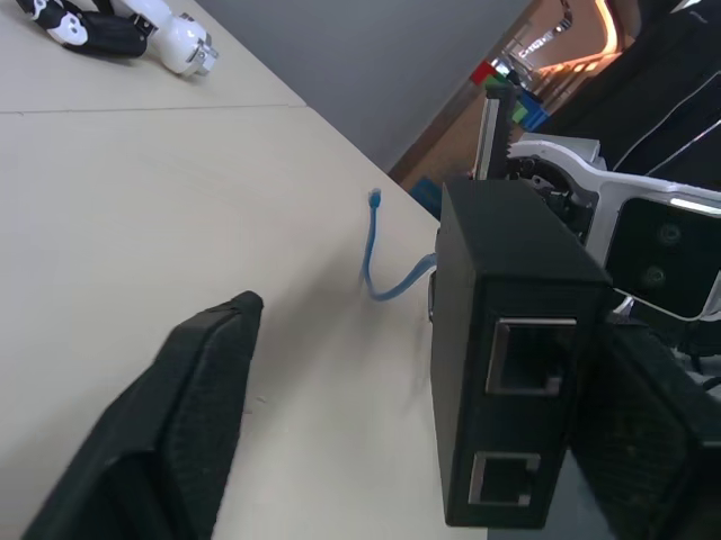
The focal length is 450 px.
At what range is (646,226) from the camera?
15.2cm

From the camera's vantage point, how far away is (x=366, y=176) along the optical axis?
2.081 ft

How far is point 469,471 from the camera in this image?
0.260 feet

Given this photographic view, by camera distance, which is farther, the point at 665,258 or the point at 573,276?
the point at 665,258

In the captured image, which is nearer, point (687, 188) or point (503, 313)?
point (503, 313)

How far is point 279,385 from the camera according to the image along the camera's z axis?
0.823 ft

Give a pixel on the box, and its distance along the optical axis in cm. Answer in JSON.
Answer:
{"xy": [507, 372], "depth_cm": 7.2}

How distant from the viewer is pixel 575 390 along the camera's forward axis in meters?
0.074

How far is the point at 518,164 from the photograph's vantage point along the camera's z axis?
0.603 ft

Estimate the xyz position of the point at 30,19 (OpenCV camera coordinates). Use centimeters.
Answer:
(-26.4, -20.3, 35.3)

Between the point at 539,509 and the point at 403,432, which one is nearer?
the point at 539,509

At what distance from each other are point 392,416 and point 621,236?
0.605 ft

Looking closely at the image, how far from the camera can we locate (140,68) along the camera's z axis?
1.345 ft

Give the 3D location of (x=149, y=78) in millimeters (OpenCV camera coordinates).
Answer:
(-195, -181, 409)

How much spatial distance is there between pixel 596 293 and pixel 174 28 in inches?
18.23

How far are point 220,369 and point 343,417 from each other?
201 millimetres

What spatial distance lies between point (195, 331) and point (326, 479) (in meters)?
0.177

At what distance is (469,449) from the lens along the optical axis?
7.7cm
